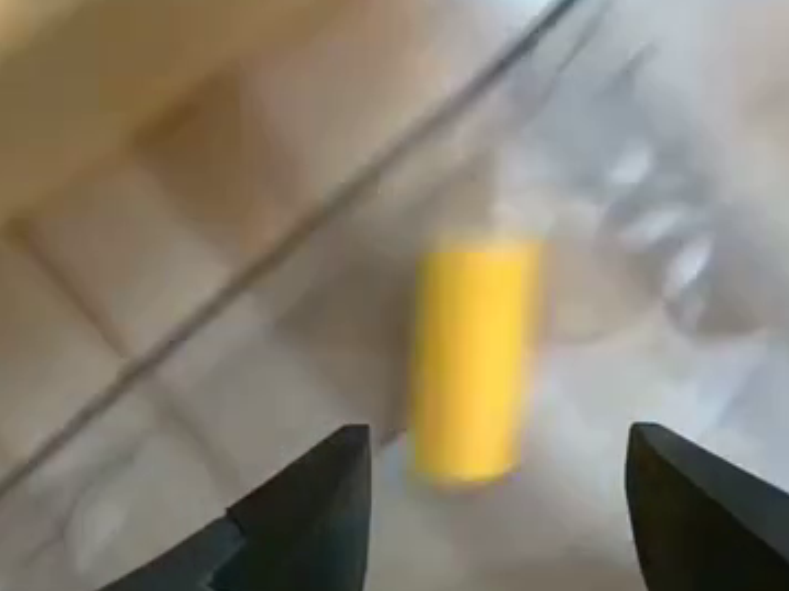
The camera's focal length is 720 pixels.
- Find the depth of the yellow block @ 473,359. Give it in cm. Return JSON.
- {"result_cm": 20.5}
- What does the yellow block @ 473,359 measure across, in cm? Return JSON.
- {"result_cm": 3.7}
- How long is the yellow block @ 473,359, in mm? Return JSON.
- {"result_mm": 76}
